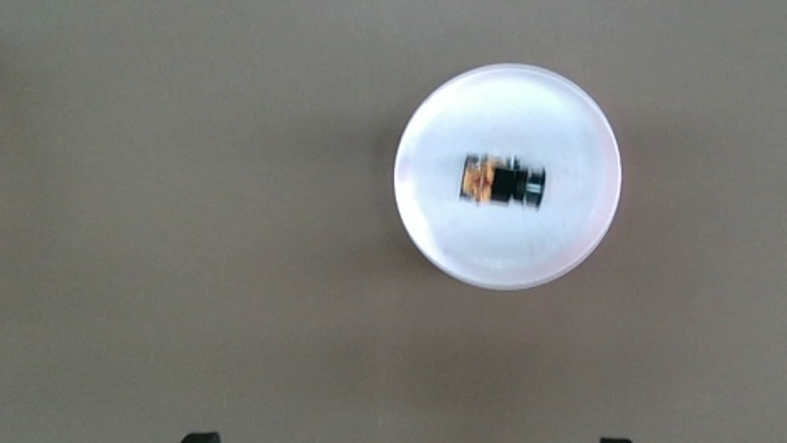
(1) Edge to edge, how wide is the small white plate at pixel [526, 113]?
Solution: I'd estimate 18.5cm.
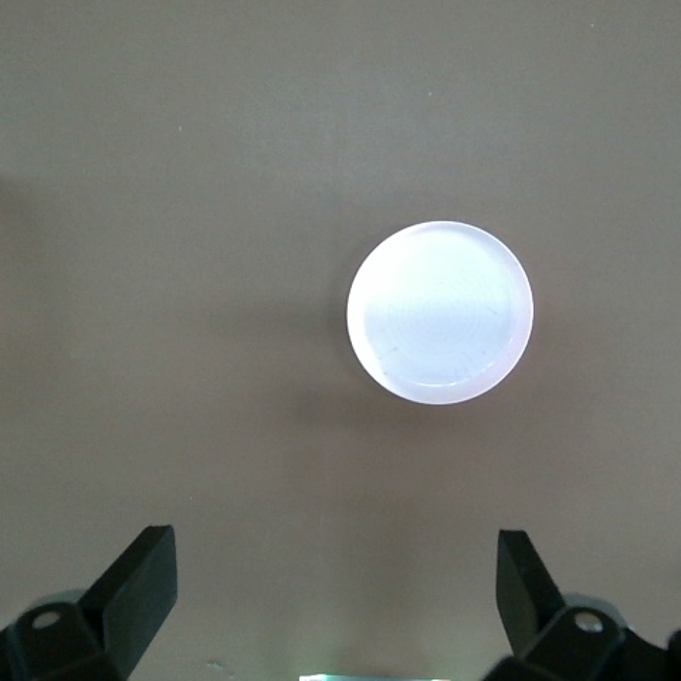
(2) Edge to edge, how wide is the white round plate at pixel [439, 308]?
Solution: I'd estimate 18.4cm.
